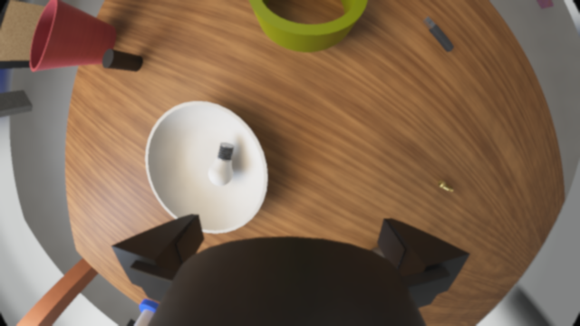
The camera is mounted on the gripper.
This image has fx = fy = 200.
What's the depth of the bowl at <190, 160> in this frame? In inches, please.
7.7

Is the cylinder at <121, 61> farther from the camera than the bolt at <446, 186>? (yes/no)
No

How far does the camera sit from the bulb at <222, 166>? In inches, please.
6.8

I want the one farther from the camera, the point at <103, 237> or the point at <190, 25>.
point at <103, 237>

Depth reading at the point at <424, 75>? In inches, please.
6.6

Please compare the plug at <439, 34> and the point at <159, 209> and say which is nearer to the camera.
plug at <439, 34>

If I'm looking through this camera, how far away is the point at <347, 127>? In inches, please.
7.3

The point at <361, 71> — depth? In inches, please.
6.7

